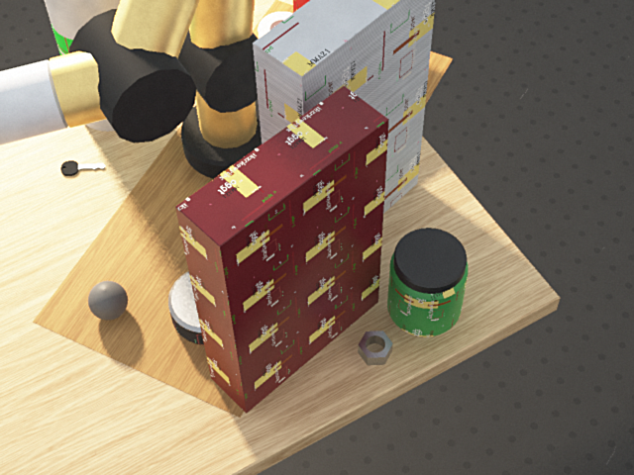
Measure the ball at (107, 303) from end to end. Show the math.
Actual size ≈ 4.1 cm
Endpoints: (107, 281), (107, 320)
Size in pixels = 320 − 281 = 39 px
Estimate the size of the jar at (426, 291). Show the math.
Actual size ≈ 11.9 cm
Endpoints: (424, 336), (431, 227)
Size in pixels = √((431 − 424)² + (336 − 227)²) = 109 px
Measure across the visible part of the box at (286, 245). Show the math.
Actual size ≈ 23.1 cm
Endpoints: (199, 319), (386, 162)
Size in pixels = √((386 − 199)² + (319 − 162)²) = 244 px
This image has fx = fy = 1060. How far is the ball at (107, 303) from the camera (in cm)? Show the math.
Distance from the camera = focal length × actual size / size in pixels = 1060 × 4.1 / 39 = 111.4 cm
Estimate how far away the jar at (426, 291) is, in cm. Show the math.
Distance from the camera = focal length × actual size / size in pixels = 1060 × 11.9 / 109 = 115.7 cm
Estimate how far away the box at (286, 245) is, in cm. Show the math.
Distance from the camera = focal length × actual size / size in pixels = 1060 × 23.1 / 244 = 100.4 cm
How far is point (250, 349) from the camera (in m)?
1.01
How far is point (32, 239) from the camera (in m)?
1.23
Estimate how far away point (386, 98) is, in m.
1.07
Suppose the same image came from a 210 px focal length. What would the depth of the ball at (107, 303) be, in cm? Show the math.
Distance from the camera = focal length × actual size / size in pixels = 210 × 4.1 / 39 = 22.1 cm
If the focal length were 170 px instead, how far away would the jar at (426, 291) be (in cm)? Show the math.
Distance from the camera = focal length × actual size / size in pixels = 170 × 11.9 / 109 = 18.6 cm
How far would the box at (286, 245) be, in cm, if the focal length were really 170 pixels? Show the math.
Distance from the camera = focal length × actual size / size in pixels = 170 × 23.1 / 244 = 16.1 cm
